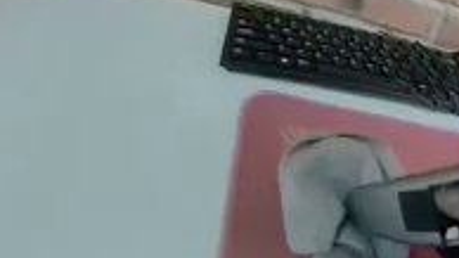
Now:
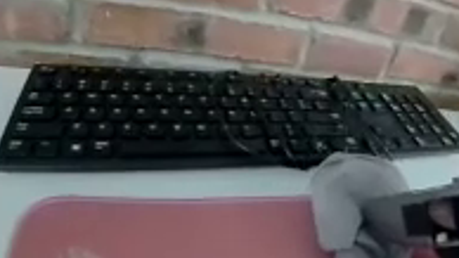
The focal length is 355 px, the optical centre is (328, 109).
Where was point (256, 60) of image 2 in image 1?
[399, 29]
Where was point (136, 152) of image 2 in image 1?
[329, 72]
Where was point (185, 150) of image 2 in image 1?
[364, 78]
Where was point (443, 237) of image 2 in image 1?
moved
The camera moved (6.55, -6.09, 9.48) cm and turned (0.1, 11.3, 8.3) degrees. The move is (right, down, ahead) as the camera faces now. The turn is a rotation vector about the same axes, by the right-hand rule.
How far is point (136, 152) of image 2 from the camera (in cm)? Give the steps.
Match in image 1: (329, 72)
Lens distortion: too large to triangulate
Depth by eye ~ 23.6 cm
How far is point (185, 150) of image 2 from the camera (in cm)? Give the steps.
Match in image 1: (364, 78)
Lens distortion: too large to triangulate
Depth by eye ~ 25.4 cm
